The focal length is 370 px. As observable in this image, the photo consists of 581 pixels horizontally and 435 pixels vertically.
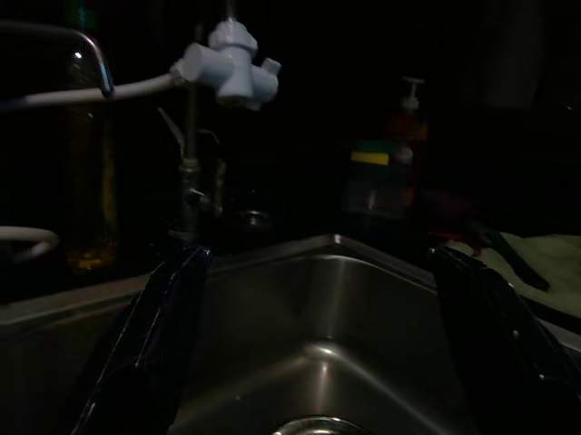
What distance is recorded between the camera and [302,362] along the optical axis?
1.925 ft

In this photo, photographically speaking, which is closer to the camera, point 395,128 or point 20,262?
point 20,262

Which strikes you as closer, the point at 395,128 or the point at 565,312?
the point at 565,312

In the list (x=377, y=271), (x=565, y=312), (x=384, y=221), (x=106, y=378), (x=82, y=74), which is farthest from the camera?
(x=384, y=221)

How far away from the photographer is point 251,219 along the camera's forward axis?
576 mm

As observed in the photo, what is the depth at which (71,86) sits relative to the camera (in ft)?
1.14

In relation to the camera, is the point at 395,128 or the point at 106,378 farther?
the point at 395,128

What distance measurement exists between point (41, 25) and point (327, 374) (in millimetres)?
550

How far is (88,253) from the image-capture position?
15.88 inches

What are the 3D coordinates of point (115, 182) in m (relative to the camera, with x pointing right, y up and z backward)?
(-0.189, 0.036, -0.400)

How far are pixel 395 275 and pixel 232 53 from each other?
395 mm

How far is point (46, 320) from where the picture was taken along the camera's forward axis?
0.35m

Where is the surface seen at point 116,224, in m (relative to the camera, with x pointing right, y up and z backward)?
(-0.197, -0.010, -0.418)

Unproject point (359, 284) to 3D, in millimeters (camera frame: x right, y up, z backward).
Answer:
(106, -107, -578)

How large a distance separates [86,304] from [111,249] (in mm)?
68

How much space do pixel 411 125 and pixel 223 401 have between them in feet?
1.96

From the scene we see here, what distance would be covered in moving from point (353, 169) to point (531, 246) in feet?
1.07

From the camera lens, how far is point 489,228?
0.66 meters

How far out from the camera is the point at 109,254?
0.42 meters

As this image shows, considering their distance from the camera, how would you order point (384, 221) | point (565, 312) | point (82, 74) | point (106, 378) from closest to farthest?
point (106, 378), point (82, 74), point (565, 312), point (384, 221)

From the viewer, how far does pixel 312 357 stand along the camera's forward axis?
1.952 ft

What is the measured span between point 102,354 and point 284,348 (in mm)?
544

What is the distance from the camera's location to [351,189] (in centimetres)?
72.2
